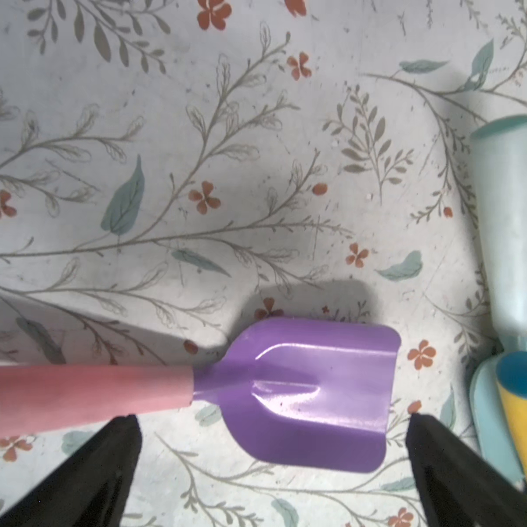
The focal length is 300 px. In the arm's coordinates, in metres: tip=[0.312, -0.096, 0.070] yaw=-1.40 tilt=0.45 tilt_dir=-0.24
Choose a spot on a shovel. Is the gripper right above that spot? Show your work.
Shovel: at (300, 383)
Going straight down, the gripper lands at: (249, 366)
Gap right in the image ~ 0.025 m
Gap up in the image ~ -0.008 m
Image right, in the arm's axes = (cos(yaw), sin(yaw)) = (cos(-1.40), sin(-1.40)) = (0.170, -0.985)
Image up, in the arm's axes = (-sin(yaw), cos(yaw)) = (0.985, 0.170)
Move = gap right * image right + gap up * image up = 0.025 * (0.170, -0.985) + (-0.008) * (0.985, 0.170) = (-0.004, -0.026) m
New position = tip + move = (0.312, -0.096) + (-0.004, -0.026) = (0.308, -0.122) m
Distance to move = sqrt((-0.004)**2 + (-0.026)**2) = 0.026 m
Lined up (within 0.02 m)? 0.026 >= 0.02, so no
